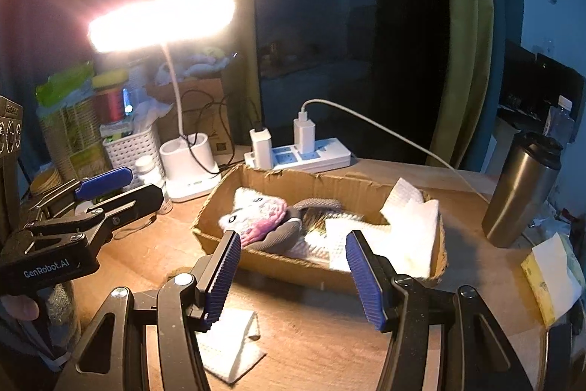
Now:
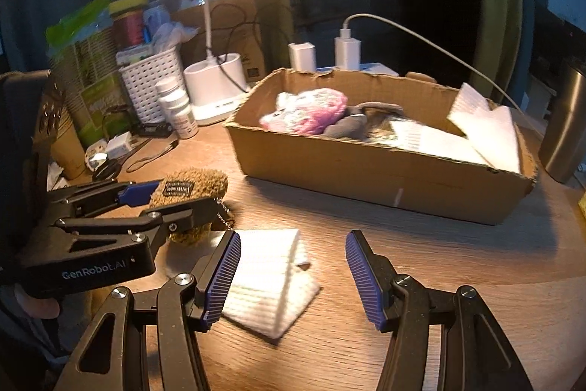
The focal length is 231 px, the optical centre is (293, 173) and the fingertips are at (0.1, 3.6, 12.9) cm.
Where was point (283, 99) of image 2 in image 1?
[240, 194]
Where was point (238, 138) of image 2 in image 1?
[201, 239]
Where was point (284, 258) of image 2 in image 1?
[242, 331]
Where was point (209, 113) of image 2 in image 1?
[181, 192]
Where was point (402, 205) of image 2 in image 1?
[327, 290]
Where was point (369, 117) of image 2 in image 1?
[307, 216]
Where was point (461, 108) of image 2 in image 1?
[395, 202]
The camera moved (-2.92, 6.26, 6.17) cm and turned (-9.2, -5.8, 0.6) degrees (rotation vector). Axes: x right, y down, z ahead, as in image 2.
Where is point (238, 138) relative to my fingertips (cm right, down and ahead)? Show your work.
Match in image 1: (201, 239)
Lens distortion: too large to triangulate
Depth by eye ≈ 18.3 cm
Right of the camera = (x - centre x) · depth / focal length = (238 - 293) · 18.3 / 231 = -4.4 cm
Down from the camera = (y - centre y) · depth / focal length = (138 - 173) · 18.3 / 231 = -2.8 cm
From the fingertips = (right, down, depth) - fingertips = (-4.4, -2.8, 18.3) - (0.1, 3.6, 12.9) = (-4.5, -6.4, 5.4) cm
Between the fingers? no
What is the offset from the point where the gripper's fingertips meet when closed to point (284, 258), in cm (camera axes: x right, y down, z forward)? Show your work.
Match in image 1: (242, 331)
Lens distortion: too large to triangulate
Depth by eye ≈ 15.4 cm
Right of the camera ≈ -0.6 cm
Down from the camera ≈ 5.9 cm
From the fingertips = (right, down, depth) - fingertips = (-0.6, 5.9, 15.4) - (0.1, 3.6, 12.9) = (-0.7, 2.3, 2.5) cm
Between the fingers? no
